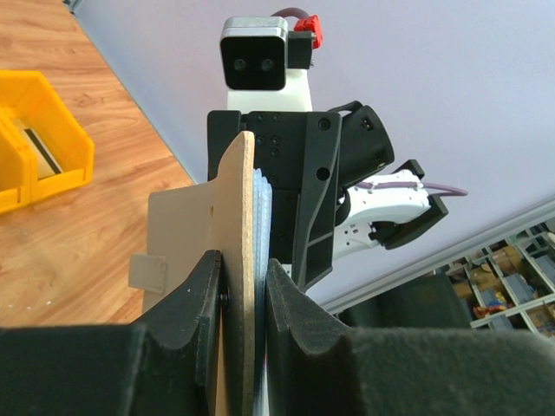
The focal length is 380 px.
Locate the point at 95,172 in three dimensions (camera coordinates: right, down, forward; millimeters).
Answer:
(-324, -63, 643)

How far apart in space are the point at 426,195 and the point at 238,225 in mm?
447

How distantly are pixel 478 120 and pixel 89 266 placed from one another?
2.553 feet

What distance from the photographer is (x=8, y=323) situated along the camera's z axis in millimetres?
408

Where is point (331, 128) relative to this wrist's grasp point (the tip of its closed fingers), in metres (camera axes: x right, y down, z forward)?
(0.044, -0.067, 0.078)

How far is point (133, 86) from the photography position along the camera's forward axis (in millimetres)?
939

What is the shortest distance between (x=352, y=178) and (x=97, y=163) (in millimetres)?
519

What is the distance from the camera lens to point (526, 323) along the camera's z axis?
4.695 meters

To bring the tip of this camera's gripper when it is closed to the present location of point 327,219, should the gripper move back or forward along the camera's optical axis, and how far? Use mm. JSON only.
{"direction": "forward", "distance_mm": 89}

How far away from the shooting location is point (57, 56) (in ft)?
2.351

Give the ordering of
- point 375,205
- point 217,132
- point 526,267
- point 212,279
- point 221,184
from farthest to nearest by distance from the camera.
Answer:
point 526,267, point 375,205, point 217,132, point 221,184, point 212,279

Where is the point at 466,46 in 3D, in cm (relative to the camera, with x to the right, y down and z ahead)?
(36.4, -31.3, 75.3)

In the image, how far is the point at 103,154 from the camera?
685 millimetres

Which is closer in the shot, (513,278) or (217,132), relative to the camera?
(217,132)

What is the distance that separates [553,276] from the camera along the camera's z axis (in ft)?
16.981

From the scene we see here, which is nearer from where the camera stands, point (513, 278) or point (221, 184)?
point (221, 184)

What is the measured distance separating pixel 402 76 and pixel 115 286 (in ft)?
2.243

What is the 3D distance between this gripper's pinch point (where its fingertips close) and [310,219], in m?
0.065

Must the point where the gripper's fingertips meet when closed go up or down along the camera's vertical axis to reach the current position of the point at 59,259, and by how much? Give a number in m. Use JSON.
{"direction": "down", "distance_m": 0.053}

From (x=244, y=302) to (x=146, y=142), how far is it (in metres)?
0.782

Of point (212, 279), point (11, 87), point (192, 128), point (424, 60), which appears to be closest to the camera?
point (212, 279)

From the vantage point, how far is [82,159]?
561 millimetres

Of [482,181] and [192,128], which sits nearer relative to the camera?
[482,181]

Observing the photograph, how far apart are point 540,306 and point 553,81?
199.91 inches

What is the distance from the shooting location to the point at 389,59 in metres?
0.789

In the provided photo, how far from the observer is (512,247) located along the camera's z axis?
6081mm

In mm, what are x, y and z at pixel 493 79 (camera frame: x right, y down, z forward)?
(420, -251, 760)
